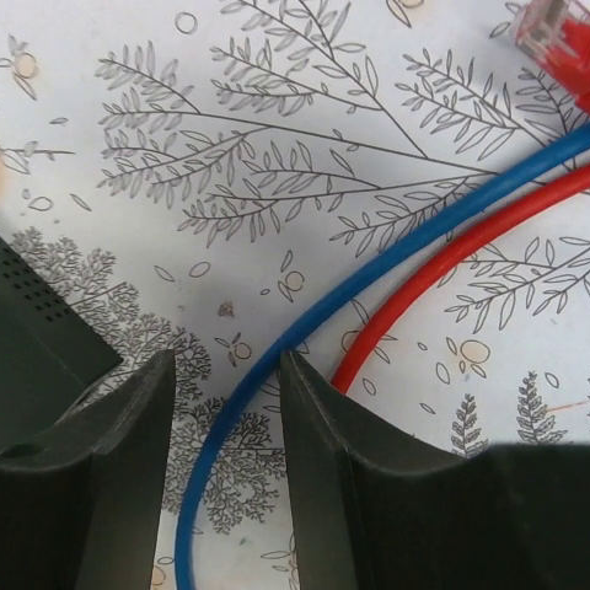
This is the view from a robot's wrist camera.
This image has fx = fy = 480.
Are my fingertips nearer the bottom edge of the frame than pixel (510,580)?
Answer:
No
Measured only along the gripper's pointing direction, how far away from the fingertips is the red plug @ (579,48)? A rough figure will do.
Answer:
3cm
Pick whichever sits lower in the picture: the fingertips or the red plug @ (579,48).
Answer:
The fingertips
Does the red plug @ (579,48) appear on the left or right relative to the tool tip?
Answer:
Right
